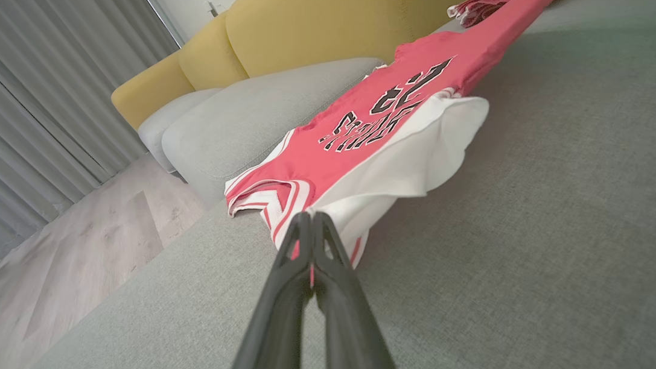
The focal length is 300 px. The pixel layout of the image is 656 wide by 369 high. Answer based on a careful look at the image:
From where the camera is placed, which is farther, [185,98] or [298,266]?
[185,98]

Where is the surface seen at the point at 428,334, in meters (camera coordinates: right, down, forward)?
(0.056, 0.083, 0.162)

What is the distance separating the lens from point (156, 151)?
5.504ft

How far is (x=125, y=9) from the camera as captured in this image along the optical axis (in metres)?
2.801

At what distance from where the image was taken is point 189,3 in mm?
2270

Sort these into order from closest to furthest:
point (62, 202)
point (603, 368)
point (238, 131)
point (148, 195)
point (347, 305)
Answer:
point (347, 305) → point (603, 368) → point (238, 131) → point (148, 195) → point (62, 202)

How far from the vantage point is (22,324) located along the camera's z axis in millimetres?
1233

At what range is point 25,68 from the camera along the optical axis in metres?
2.436

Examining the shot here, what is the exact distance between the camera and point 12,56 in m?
2.362

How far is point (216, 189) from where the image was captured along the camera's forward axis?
0.634 m

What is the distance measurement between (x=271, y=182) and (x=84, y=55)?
3.483m

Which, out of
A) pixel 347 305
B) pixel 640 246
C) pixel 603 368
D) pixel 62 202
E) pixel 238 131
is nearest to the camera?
pixel 347 305

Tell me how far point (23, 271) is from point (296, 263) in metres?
2.851

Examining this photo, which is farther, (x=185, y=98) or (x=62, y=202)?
(x=62, y=202)

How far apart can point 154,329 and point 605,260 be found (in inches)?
13.10

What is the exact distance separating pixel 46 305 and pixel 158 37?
2.794 m

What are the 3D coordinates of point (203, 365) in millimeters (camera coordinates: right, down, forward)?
(-89, 130, 198)

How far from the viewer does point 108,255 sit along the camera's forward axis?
1413 mm

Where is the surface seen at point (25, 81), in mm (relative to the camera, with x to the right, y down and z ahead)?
(-2755, -949, 2452)

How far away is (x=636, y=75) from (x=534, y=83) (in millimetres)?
76

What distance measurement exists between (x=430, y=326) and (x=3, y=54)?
12.557 feet

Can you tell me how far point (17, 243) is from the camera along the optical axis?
2603 millimetres

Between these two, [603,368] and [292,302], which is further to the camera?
[603,368]
